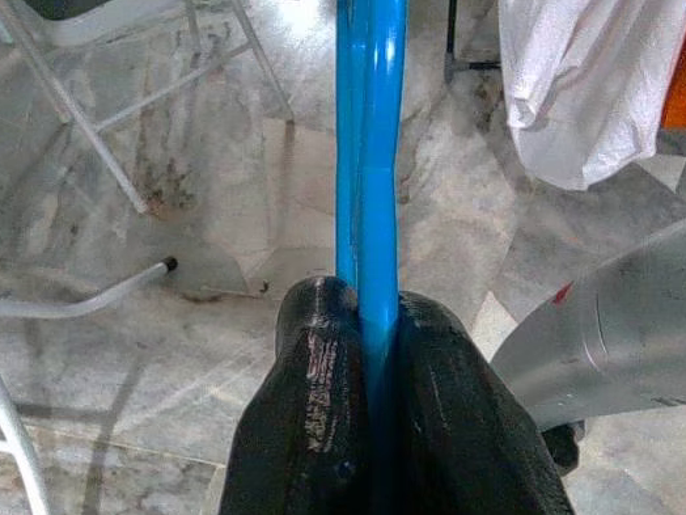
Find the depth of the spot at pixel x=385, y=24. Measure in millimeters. 80
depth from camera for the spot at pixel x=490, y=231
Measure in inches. 41.6
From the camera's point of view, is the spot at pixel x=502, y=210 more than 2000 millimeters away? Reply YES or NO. NO.
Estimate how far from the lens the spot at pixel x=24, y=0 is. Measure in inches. 35.5
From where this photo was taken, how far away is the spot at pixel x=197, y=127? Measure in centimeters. 129.3
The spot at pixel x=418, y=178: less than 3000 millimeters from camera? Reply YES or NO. YES.
